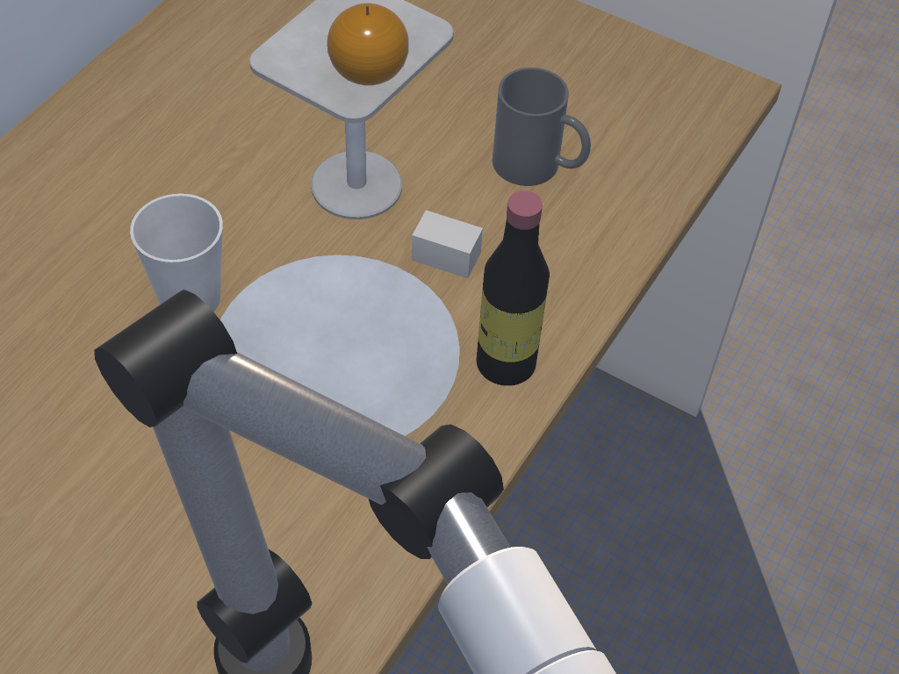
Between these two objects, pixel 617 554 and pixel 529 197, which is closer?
pixel 529 197

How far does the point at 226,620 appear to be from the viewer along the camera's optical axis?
100.8 cm

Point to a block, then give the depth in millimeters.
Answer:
[446,244], 1372 millimeters

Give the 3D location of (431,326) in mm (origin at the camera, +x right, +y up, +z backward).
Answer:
(-18, 10, -1343)

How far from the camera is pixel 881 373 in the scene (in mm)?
2374

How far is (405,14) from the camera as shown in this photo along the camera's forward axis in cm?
133.9

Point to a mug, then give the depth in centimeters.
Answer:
(534, 135), 141.9 centimeters

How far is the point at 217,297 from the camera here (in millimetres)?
1349

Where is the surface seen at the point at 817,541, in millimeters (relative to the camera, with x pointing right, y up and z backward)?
(596, -330, -2166)

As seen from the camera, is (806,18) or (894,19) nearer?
(806,18)

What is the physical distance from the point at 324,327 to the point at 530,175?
0.977 feet

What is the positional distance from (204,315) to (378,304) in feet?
1.77

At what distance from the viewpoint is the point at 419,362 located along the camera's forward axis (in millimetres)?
1320

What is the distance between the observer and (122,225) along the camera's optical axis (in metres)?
1.43

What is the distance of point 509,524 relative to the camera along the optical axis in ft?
7.10

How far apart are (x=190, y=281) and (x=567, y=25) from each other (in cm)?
62.7

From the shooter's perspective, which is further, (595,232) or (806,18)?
(806,18)

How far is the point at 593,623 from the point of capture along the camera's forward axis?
206.5cm

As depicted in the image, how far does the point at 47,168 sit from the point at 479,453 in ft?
2.64
